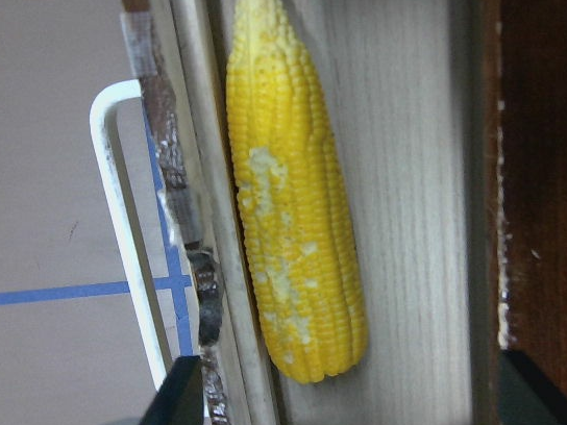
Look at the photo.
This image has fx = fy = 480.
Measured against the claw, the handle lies left.
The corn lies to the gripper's left.
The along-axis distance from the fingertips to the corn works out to 0.047 m.
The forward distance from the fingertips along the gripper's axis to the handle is 0.052 m.
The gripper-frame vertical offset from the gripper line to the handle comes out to 0.075 m up.
